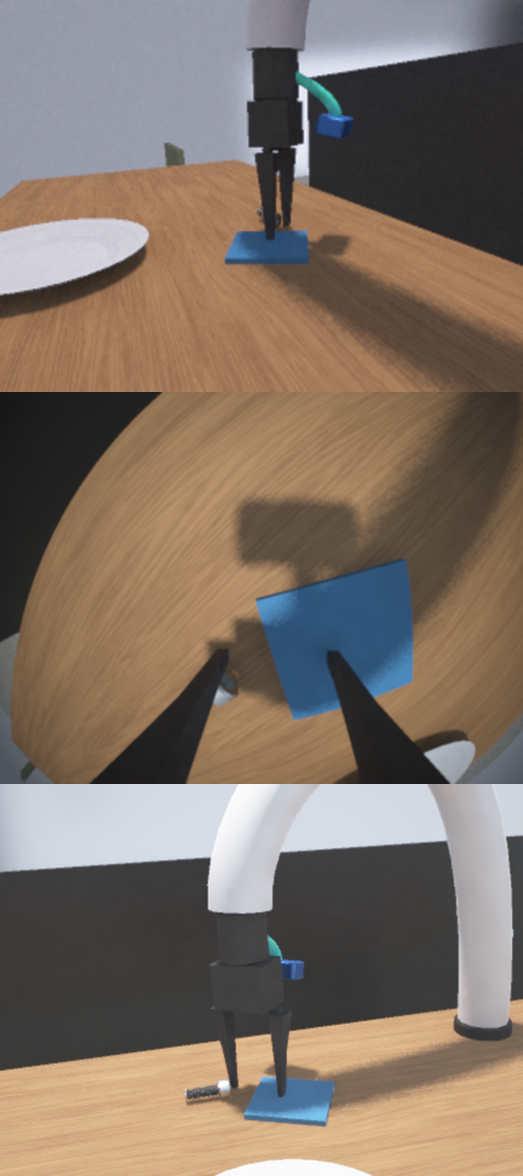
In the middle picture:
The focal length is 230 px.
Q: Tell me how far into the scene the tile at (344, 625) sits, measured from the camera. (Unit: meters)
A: Approximately 0.140 m.
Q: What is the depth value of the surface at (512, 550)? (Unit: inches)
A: Approximately 5.0 in.
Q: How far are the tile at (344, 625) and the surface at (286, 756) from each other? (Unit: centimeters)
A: Approximately 14.5 cm.
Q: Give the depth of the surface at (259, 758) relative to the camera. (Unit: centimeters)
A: Approximately 18.1 cm.
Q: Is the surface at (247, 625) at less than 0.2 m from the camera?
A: Yes.
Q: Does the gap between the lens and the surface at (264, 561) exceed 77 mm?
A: Yes.
